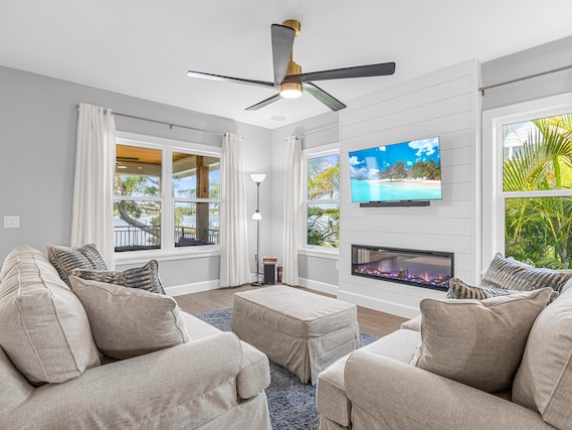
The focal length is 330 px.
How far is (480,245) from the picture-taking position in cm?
319

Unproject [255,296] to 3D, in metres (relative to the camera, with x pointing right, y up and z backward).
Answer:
(-0.25, -0.67, -2.76)

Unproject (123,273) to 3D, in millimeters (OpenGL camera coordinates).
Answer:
(-788, -283, -1637)

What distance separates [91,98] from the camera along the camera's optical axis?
3.93 meters

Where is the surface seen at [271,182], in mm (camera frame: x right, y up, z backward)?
(-238, 552, -5747)

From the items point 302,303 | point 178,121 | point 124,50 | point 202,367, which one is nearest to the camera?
point 202,367

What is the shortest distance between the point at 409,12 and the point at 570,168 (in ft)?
6.25

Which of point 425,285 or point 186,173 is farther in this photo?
point 186,173

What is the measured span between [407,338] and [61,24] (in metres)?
3.33

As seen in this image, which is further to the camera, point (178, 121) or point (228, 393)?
point (178, 121)

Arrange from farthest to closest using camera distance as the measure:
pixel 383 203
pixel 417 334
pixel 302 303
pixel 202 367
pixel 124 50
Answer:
pixel 383 203 > pixel 124 50 > pixel 302 303 > pixel 417 334 > pixel 202 367

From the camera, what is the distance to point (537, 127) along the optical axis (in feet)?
9.85

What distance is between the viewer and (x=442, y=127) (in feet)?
11.1

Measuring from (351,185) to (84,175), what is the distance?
10.2ft

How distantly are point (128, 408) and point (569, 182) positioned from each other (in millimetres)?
3512

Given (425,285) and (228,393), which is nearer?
(228,393)

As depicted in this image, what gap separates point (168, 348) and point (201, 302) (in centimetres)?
305

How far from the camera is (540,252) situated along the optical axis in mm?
2969

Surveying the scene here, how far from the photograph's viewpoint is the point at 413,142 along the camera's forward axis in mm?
3482

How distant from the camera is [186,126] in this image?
4743 millimetres

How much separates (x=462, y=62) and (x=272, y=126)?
3.05 metres

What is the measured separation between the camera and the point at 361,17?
2.54 meters

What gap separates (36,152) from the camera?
3590mm
